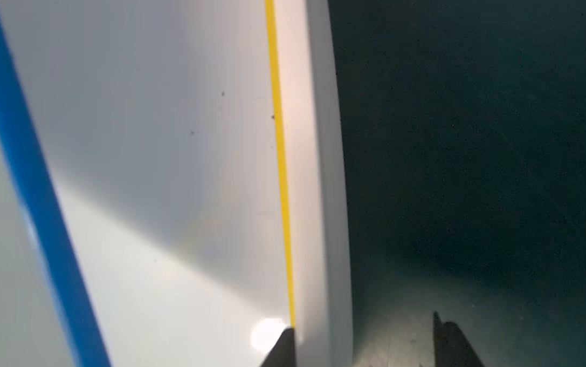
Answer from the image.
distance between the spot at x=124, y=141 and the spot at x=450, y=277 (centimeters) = 14.0
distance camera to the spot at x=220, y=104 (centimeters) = 14.6
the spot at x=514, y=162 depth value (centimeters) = 12.6
